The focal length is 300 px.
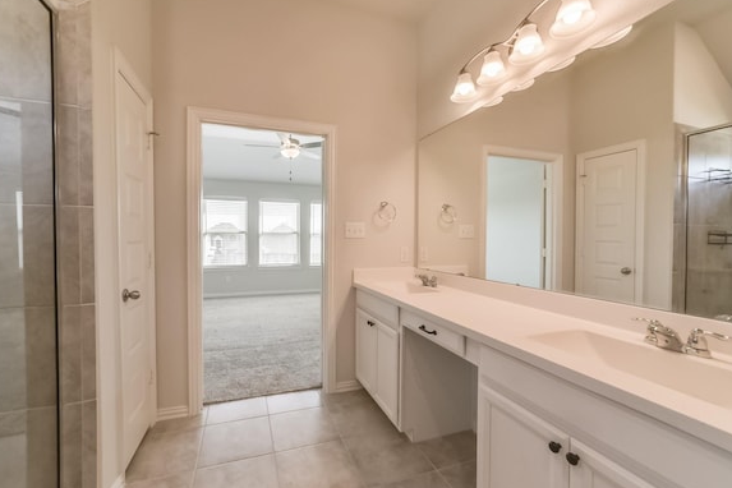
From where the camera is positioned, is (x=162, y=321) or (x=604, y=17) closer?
(x=604, y=17)

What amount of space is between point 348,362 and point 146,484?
1.35 meters

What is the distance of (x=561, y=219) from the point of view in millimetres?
1553

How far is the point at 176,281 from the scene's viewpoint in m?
1.95

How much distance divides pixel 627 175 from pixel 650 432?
96 centimetres

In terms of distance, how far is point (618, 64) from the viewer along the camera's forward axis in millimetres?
1257

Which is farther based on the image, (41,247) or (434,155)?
(434,155)

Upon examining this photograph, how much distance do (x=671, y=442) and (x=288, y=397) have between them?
215cm

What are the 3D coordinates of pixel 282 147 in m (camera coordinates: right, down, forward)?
(-0.91, -1.05, 3.20)

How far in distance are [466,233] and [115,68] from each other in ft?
7.06

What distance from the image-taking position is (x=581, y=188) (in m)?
1.43

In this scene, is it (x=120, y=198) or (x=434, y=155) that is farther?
(x=434, y=155)

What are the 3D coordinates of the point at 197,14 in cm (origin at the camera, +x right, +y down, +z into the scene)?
(-113, -153, 190)

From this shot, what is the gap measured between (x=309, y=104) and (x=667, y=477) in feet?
7.87

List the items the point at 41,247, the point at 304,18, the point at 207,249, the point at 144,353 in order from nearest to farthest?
the point at 41,247 < the point at 144,353 < the point at 304,18 < the point at 207,249

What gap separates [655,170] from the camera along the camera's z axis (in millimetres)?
1175

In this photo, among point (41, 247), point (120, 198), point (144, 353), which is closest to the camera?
point (41, 247)

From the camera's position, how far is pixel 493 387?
1.16 m

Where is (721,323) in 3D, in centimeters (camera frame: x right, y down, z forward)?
(109, 24, 102)

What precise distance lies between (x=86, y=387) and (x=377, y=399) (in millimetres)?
1538

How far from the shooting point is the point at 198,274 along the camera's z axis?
78.2 inches

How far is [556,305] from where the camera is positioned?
4.94 feet

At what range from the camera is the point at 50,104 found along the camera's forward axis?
109cm
